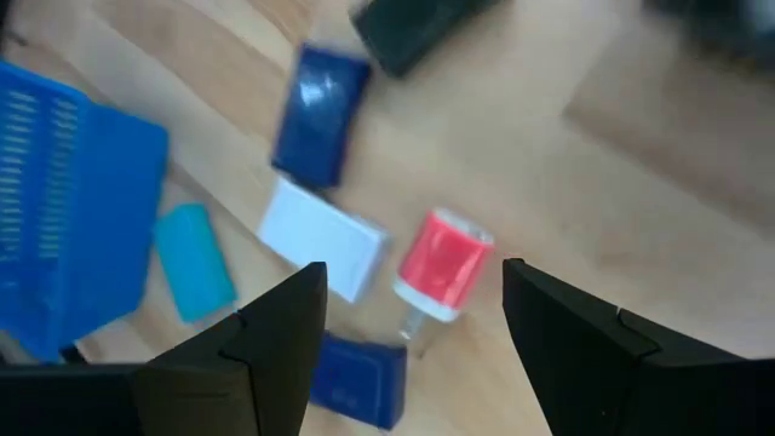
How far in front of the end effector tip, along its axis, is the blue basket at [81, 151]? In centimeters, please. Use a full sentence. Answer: Along the gripper's pointing direction, the blue basket at [81, 151] lies ahead of the fingertips by 10.1 centimeters.
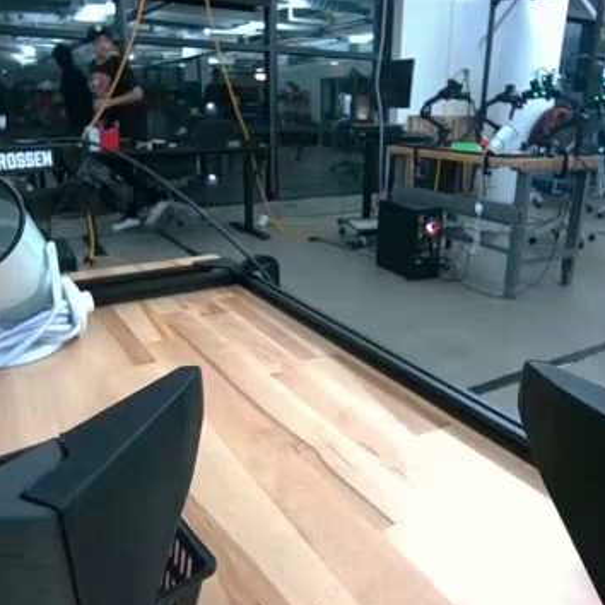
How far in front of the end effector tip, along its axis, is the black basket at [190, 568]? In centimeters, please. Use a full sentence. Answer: Along the gripper's pointing direction, the black basket at [190, 568] lies ahead of the fingertips by 10.1 centimeters.
